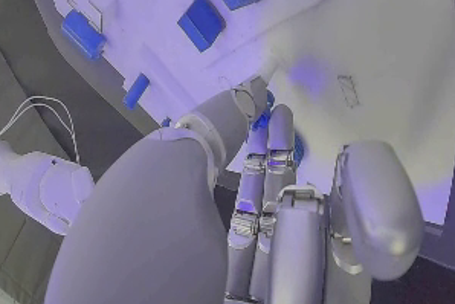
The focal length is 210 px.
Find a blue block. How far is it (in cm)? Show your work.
Location: (202, 20)
Opposite edges: (189, 6), (215, 39)
Size in the image = √((215 − 189)² + (39 − 6)²) = 42 px
True size ≈ 2.0 cm
Distance from the camera = focal length × true size ÷ size in the image = 210 × 2.0 ÷ 42 = 10.0 cm
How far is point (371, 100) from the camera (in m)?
0.092
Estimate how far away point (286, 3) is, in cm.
7.9
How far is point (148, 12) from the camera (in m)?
0.151
